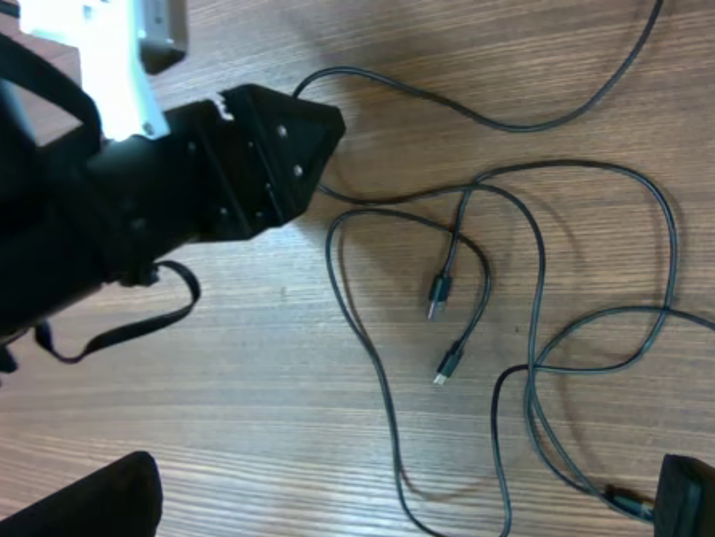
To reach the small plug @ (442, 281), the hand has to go right.
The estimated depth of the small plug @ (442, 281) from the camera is 13.3 inches.
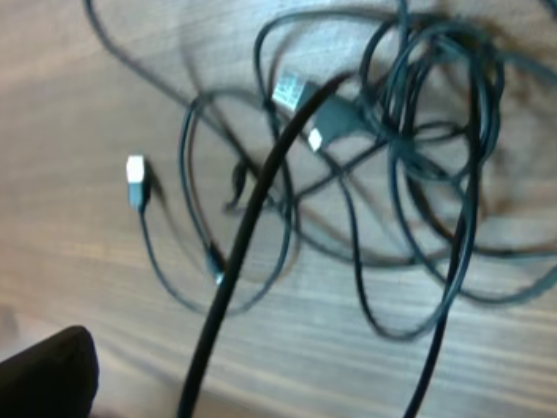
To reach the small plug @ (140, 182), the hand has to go left.
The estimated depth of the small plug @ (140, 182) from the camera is 13.4 inches.
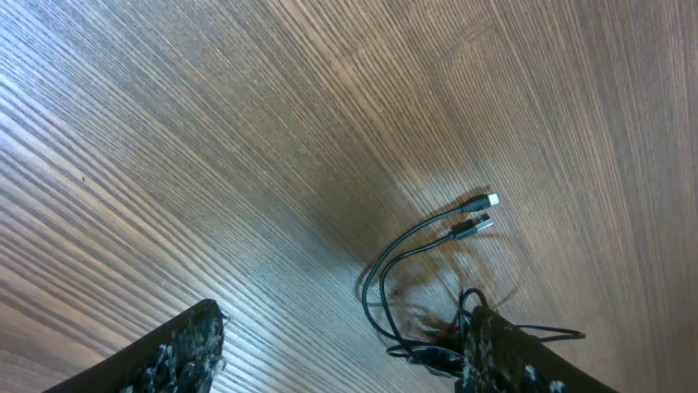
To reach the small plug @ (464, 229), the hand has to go right.
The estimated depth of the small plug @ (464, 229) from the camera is 10.8 inches.
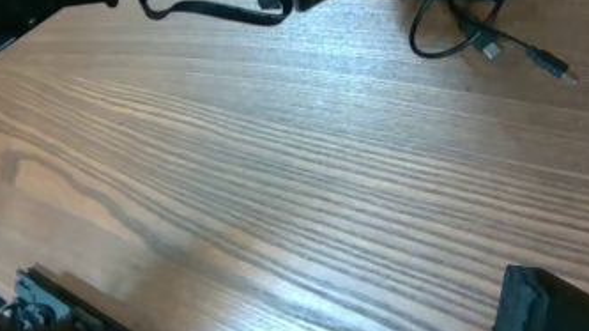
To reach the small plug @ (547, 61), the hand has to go right.
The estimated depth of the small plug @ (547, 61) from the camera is 13.1 inches.
